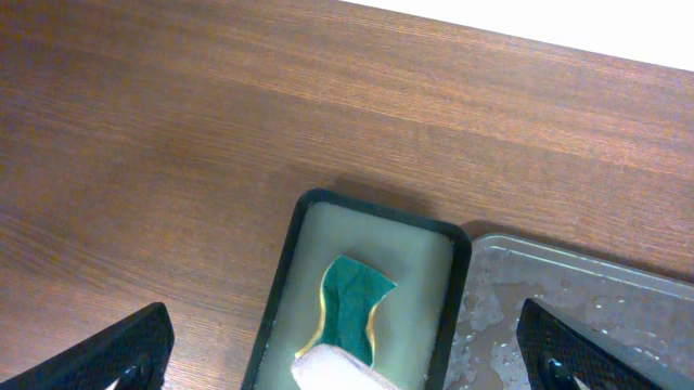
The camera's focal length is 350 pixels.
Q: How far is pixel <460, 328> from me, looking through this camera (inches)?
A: 15.1 in.
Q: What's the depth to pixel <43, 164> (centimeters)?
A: 42.3 cm.
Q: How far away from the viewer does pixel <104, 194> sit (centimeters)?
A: 41.5 cm.
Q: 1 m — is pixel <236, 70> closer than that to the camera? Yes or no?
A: Yes.
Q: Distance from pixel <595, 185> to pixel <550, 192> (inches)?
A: 2.3 in.
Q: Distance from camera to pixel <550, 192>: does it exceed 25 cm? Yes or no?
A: Yes.
